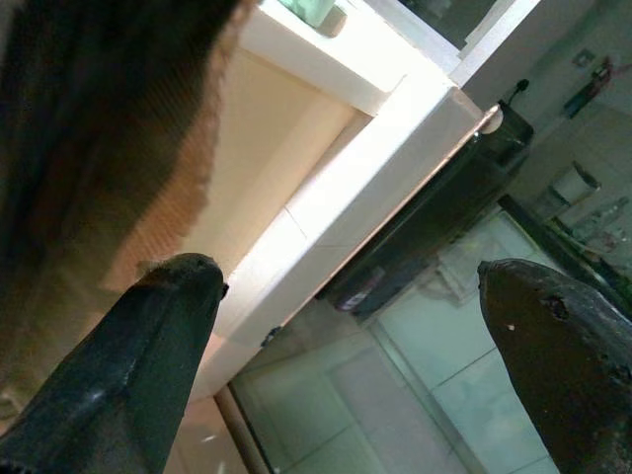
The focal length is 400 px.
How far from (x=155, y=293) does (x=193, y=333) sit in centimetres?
1.6

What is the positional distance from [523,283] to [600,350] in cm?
2.0

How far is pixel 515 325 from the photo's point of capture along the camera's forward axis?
85 millimetres

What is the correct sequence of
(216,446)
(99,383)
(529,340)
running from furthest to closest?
(216,446) > (529,340) > (99,383)

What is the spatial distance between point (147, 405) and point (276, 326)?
834 millimetres

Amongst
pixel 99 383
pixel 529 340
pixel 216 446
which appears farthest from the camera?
pixel 216 446

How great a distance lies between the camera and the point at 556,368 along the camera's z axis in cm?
7.3

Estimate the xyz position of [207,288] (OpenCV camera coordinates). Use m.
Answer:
(-0.025, 0.013, 0.093)

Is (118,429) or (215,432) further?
(215,432)

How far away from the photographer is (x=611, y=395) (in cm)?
6.1

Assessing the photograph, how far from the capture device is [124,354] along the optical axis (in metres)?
0.061

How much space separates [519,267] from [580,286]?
0.52 inches

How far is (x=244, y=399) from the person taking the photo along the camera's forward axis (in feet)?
3.204

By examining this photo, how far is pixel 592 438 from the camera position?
66mm

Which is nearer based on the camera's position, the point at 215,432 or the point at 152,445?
the point at 152,445

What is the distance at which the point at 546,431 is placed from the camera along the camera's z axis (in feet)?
0.254

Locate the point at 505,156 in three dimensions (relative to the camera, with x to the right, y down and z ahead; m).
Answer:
(0.447, -0.178, 0.933)

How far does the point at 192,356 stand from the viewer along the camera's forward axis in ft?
0.281

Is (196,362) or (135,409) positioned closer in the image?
(135,409)

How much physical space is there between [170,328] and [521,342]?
7.0 centimetres

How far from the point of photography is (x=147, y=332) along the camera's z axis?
65mm

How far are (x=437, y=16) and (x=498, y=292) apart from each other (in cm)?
93.7

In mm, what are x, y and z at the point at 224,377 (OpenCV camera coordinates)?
(-196, 316, 865)
